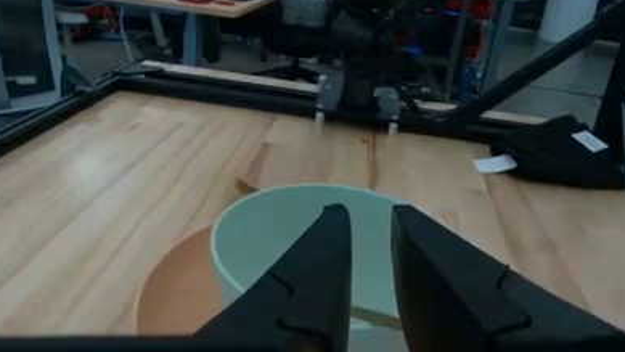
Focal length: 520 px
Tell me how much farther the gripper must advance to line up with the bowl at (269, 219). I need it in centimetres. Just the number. 22.6
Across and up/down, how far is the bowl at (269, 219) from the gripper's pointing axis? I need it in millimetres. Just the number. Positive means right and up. -52, -116
